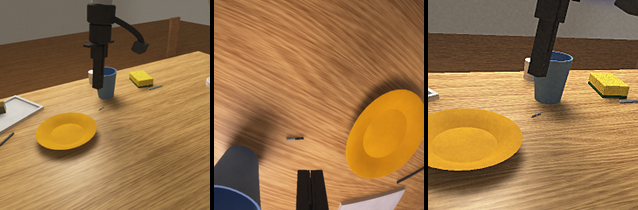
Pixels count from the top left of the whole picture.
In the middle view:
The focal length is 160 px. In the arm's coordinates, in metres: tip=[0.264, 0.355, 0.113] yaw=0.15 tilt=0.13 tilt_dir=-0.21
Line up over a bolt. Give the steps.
Bolt: pixel (292, 139)
Going straight down, the gripper lands at: (300, 138)
Error right in the image ≈ -0.013 m
Error up in the image ≈ 0.003 m
Image right, in the arm's axes = (cos(yaw), sin(yaw)) = (cos(0.15), sin(0.15)) = (0.989, 0.149)
Image up, in the arm's axes = (-sin(yaw), cos(yaw)) = (-0.149, 0.989)
Move = error right × image right + error up × image up = -0.013 × (0.989, 0.149) + 0.003 × (-0.149, 0.989) = (-0.013, 0.001) m
Goal = tip + move = (0.264, 0.355) + (-0.013, 0.001) = (0.251, 0.356) m
Length of the move = √((-0.013)² + 0.001²) = 0.013 m
Lined up already (within 0.02 m)? 0.013 < 0.02, so yes
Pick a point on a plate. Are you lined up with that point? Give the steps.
Plate: pixel (386, 134)
Going straight down, the gripper lands at: (300, 138)
Error right in the image ≈ 0.139 m
Error up in the image ≈ -0.001 m
Image right, in the arm's axes = (cos(yaw), sin(yaw)) = (cos(0.15), sin(0.15)) = (0.989, 0.149)
Image up, in the arm's axes = (-sin(yaw), cos(yaw)) = (-0.149, 0.989)
Move = error right × image right + error up × image up = 0.139 × (0.989, 0.149) + (-0.001) × (-0.149, 0.989) = (0.138, 0.020) m
Goal = tip + move = (0.264, 0.355) + (0.138, 0.020) = (0.402, 0.375) m
Length of the move = √(0.138² + 0.020²) = 0.139 m
Lined up (within 0.02 m)? 0.139 ≥ 0.02, so no
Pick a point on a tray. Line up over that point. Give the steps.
Tray: pixel (366, 209)
Going straight down, the gripper lands at: (300, 138)
Error right in the image ≈ 0.161 m
Error up in the image ≈ -0.210 m
Image right, in the arm's axes = (cos(yaw), sin(yaw)) = (cos(0.15), sin(0.15)) = (0.989, 0.149)
Image up, in the arm's axes = (-sin(yaw), cos(yaw)) = (-0.149, 0.989)
Move = error right × image right + error up × image up = 0.161 × (0.989, 0.149) + (-0.210) × (-0.149, 0.989) = (0.191, -0.184) m
Goal = tip + move = (0.264, 0.355) + (0.191, -0.184) = (0.455, 0.171) m
Length of the move = √(0.191² + (-0.184)²) = 0.265 m
Lined up already (within 0.02 m)? 0.265 ≥ 0.02, so no
